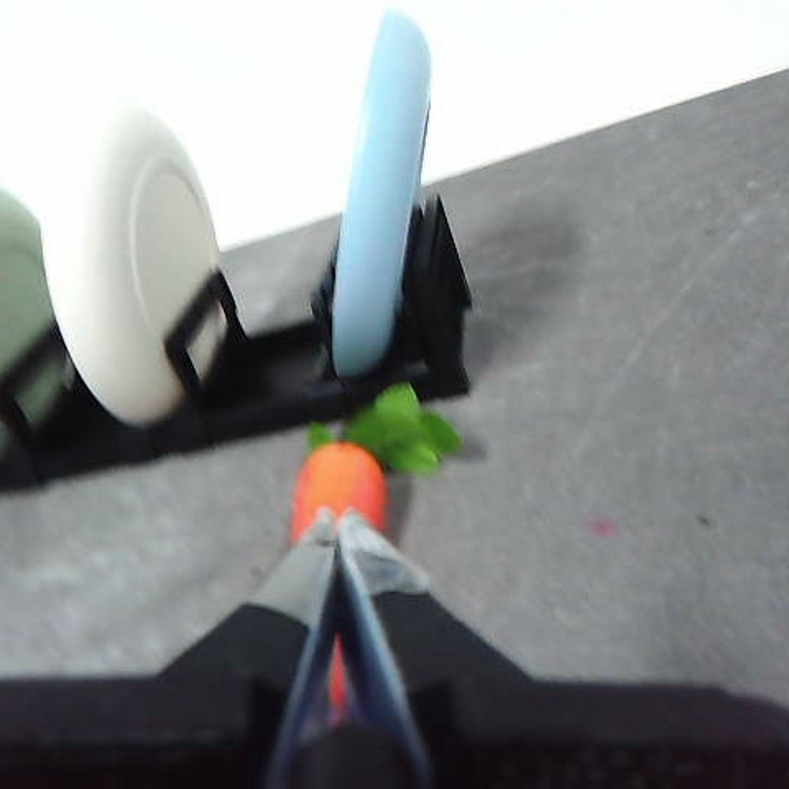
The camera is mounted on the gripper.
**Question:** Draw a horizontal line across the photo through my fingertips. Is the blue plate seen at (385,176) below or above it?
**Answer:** Above

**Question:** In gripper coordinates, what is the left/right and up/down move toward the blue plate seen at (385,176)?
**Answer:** Right 2.2 cm; up 4.2 cm

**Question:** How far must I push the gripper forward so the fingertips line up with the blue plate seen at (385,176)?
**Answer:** 23.2 cm

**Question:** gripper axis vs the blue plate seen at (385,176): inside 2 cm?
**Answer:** No

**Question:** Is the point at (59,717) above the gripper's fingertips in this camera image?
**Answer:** No

